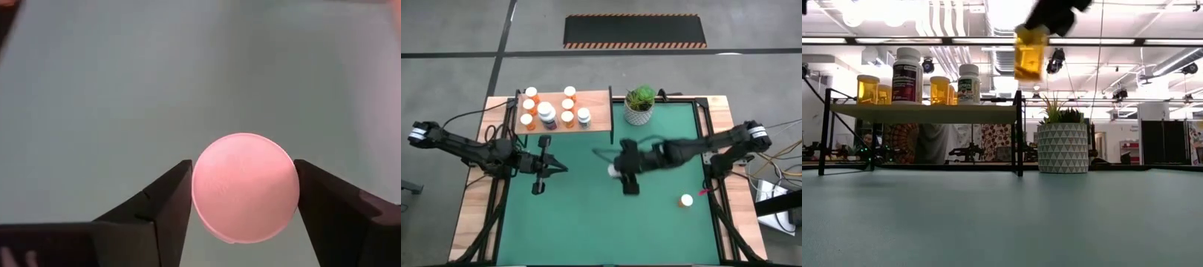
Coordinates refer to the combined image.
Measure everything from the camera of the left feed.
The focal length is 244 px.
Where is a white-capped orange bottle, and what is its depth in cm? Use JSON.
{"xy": [245, 197], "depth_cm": 9.7}
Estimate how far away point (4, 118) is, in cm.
30.2
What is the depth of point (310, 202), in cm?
9.2
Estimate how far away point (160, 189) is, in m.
0.076
